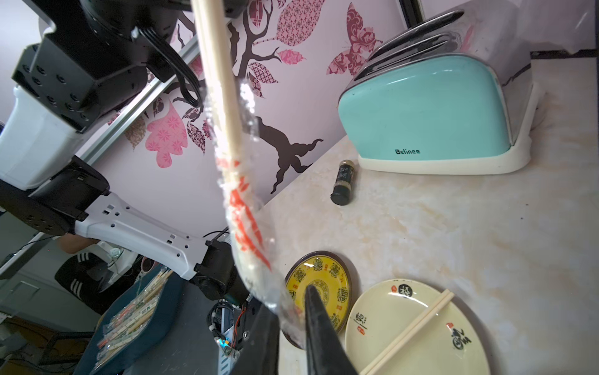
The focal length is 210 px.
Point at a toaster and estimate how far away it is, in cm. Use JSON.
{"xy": [440, 99], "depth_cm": 28.9}
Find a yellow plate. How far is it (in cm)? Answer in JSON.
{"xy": [319, 270], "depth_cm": 40.7}
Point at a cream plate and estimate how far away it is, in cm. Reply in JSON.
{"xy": [444, 349], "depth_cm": 23.9}
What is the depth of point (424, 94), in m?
0.295
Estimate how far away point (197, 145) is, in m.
0.637
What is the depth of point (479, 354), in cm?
21.4
